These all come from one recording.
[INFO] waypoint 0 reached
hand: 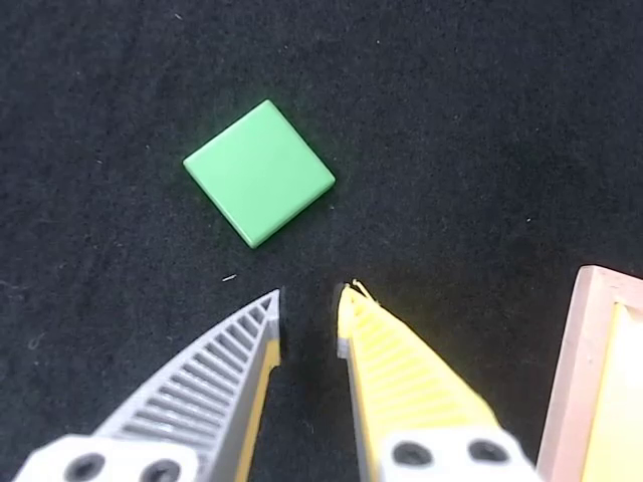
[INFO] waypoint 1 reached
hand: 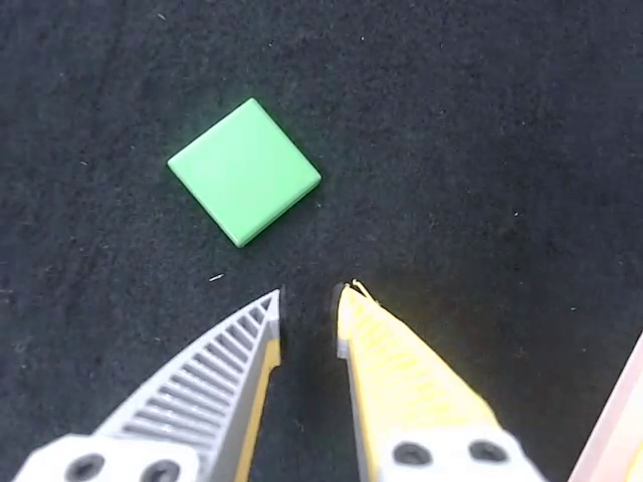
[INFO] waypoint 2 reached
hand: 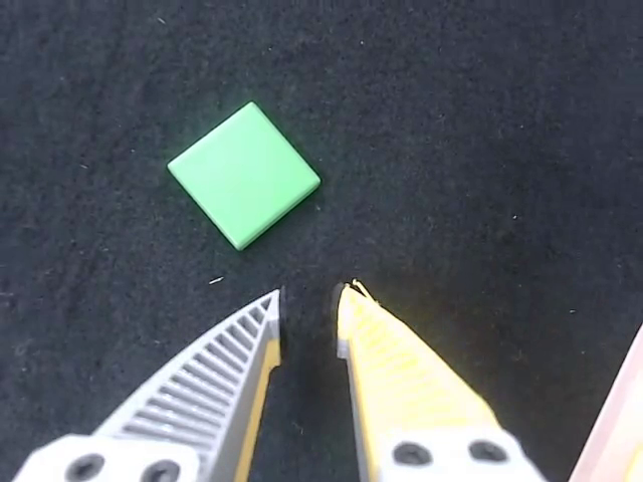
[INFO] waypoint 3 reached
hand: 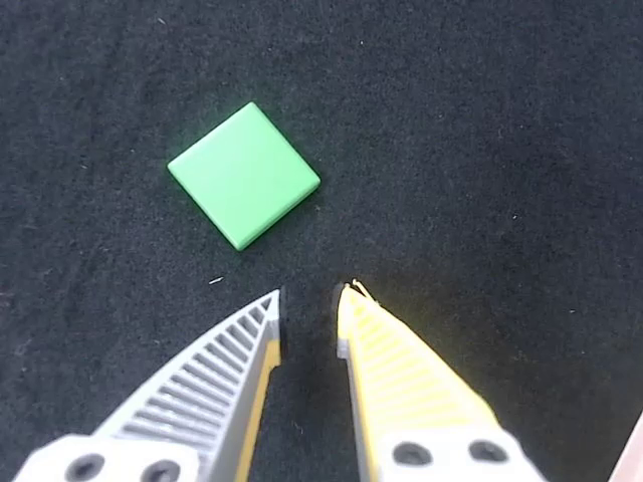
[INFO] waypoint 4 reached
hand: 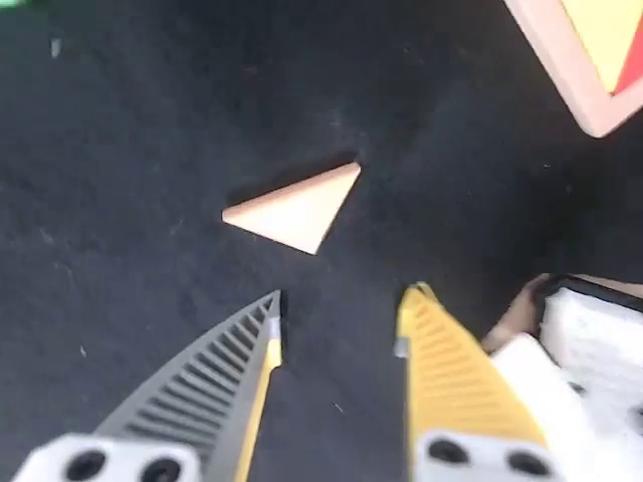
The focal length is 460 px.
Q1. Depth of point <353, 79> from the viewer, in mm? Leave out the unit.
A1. 140

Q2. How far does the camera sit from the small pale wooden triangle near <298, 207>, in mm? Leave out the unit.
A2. 157

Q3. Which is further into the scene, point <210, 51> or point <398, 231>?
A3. point <398, 231>

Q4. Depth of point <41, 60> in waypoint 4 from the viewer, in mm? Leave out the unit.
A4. 125

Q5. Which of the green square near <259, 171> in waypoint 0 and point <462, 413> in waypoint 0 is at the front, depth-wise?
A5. point <462, 413> in waypoint 0

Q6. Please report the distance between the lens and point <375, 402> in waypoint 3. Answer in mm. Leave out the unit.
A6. 89

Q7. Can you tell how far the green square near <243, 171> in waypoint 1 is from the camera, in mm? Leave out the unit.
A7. 139

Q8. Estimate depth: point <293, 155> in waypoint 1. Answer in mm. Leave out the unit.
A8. 141

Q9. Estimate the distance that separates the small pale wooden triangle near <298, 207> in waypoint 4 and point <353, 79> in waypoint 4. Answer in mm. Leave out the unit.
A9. 45

